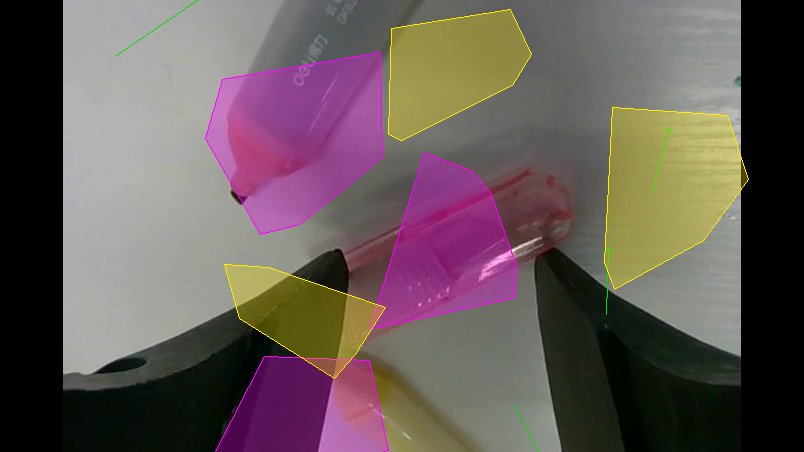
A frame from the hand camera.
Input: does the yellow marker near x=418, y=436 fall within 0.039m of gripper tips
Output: No.
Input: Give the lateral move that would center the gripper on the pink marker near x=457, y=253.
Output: 0.005m to the right.
